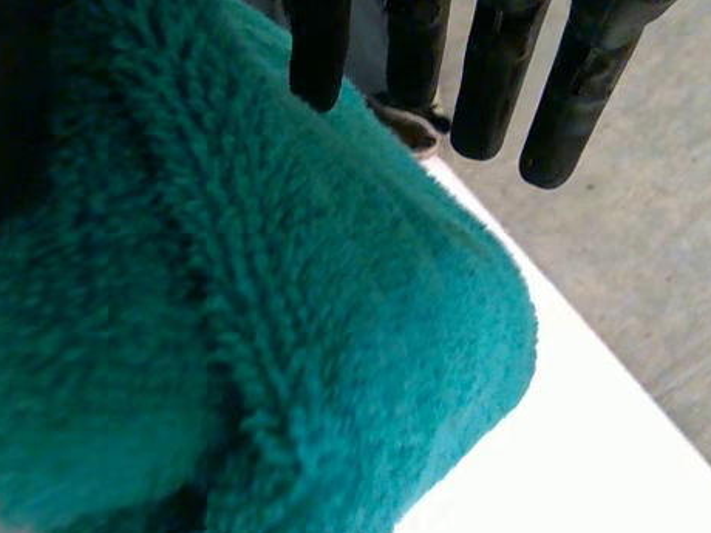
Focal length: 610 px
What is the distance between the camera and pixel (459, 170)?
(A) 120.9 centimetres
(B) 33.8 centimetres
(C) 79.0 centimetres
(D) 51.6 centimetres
C
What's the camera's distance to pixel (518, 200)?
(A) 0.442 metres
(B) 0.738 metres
B
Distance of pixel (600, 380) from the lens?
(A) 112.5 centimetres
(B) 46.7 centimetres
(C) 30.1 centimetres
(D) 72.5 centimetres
B
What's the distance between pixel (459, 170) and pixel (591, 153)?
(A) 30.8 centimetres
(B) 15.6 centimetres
B
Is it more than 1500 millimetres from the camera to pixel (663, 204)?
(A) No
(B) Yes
A
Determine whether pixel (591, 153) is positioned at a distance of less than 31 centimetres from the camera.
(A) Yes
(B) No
B
